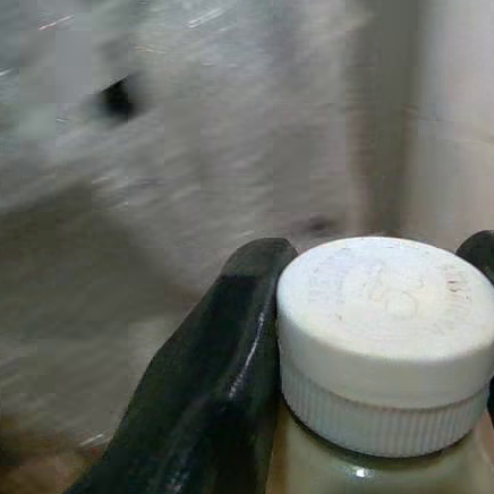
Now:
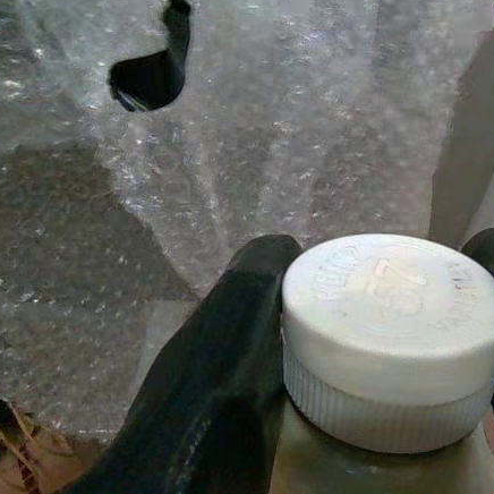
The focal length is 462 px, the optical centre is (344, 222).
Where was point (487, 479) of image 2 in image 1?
on the gripper
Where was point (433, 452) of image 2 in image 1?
on the gripper
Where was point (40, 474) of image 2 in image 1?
out of view
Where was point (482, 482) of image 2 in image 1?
on the gripper
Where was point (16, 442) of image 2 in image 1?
out of view
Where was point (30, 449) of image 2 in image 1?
out of view
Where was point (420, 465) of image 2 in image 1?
on the gripper
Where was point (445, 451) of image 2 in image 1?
on the gripper
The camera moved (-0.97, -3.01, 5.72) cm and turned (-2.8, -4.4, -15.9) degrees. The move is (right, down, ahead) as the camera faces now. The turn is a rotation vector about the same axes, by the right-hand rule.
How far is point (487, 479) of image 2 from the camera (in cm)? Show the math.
Same point in image 1: it moves with the camera, so can't triangulate
Estimated depth: about 7.3 cm
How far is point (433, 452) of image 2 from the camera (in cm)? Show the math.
Same point in image 1: it moves with the camera, so can't triangulate
Estimated depth: about 6.9 cm
